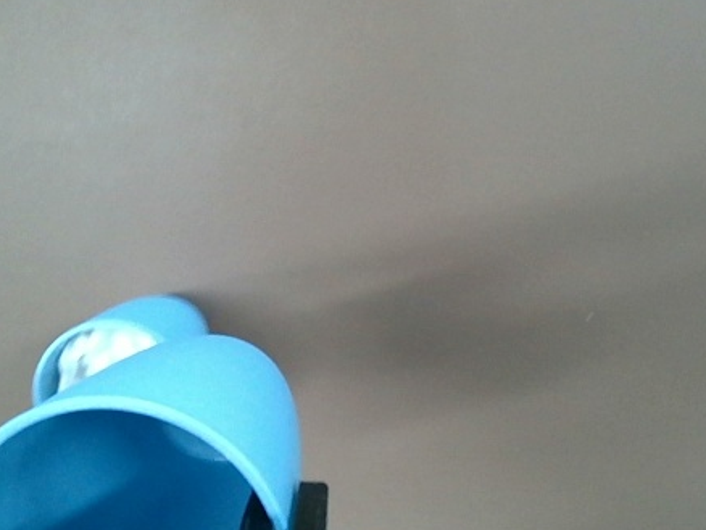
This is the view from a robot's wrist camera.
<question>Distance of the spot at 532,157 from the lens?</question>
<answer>38.8 cm</answer>
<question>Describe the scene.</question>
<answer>Two blue cup-shaped objects are at the lower left, with something white inside the farther one. A black gripper part is at the rim of the nearer one. The rest of the view is a plain greyish-brown surface with a soft shadow across it.</answer>
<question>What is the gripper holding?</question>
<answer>A blue cup, by its rim</answer>
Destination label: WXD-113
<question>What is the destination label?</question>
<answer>WXD-113</answer>
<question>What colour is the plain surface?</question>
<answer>Greyish brown</answer>
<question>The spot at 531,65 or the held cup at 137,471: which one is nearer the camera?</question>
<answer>the held cup at 137,471</answer>
